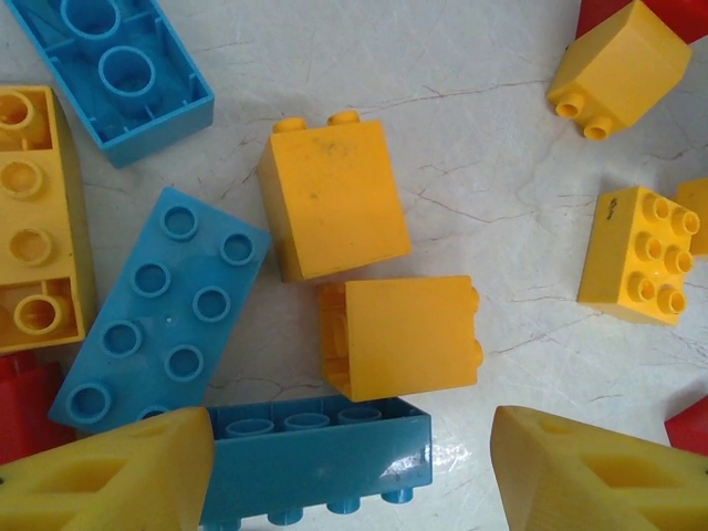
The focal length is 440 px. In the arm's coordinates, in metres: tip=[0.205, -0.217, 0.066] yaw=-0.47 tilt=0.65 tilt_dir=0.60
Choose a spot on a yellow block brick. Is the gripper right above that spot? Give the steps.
Yellow block brick: pixel (627, 61)
Where the gripper would land: (299, 393)
Error right in the picture ≈ 0.114 m
Error up in the picture ≈ 0.115 m
Picture right, in the arm's axes = (cos(yaw), sin(yaw)) = (cos(-0.47), sin(-0.47)) = (0.892, -0.453)
Picture up, in the arm's axes = (-sin(yaw), cos(yaw)) = (0.453, 0.892)
Move = error right × picture right + error up × picture up = 0.114 × (0.892, -0.453) + 0.115 × (0.453, 0.892) = (0.154, 0.051) m
Goal = tip + move = (0.205, -0.217) + (0.154, 0.051) = (0.359, -0.166) m
Length of the move = √(0.154² + 0.051²) = 0.162 m
Lined up (within 0.02 m)? 0.162 ≥ 0.02, so no
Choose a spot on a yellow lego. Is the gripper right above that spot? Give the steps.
Yellow lego: pixel (328, 185)
Where the gripper would land: (299, 393)
Error right in the picture ≈ 0.000 m
Error up in the picture ≈ 0.058 m
Picture right, in the arm's axes = (cos(yaw), sin(yaw)) = (cos(-0.47), sin(-0.47)) = (0.892, -0.453)
Picture up, in the arm's axes = (-sin(yaw), cos(yaw)) = (0.453, 0.892)
Move = error right × picture right + error up × picture up = 0.000 × (0.892, -0.453) + 0.058 × (0.453, 0.892) = (0.026, 0.052) m
Goal = tip + move = (0.205, -0.217) + (0.026, 0.052) = (0.231, -0.165) m
Length of the move = √(0.026² + 0.052²) = 0.058 m
Lined up (within 0.02 m)? 0.058 ≥ 0.02, so no
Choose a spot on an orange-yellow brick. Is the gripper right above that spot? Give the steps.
Orange-yellow brick: pixel (637, 262)
Where the gripper would land: (299, 393)
Error right in the picture ≈ 0.125 m
Error up in the picture ≈ 0.042 m
Picture right, in the arm's axes = (cos(yaw), sin(yaw)) = (cos(-0.47), sin(-0.47)) = (0.892, -0.453)
Picture up, in the arm's axes = (-sin(yaw), cos(yaw)) = (0.453, 0.892)
Move = error right × picture right + error up × picture up = 0.125 × (0.892, -0.453) + 0.042 × (0.453, 0.892) = (0.131, -0.019) m
Goal = tip + move = (0.205, -0.217) + (0.131, -0.019) = (0.336, -0.236) m
Length of the move = √(0.131² + (-0.019)²) = 0.132 m
Lined up (within 0.02 m)? 0.132 ≥ 0.02, so no
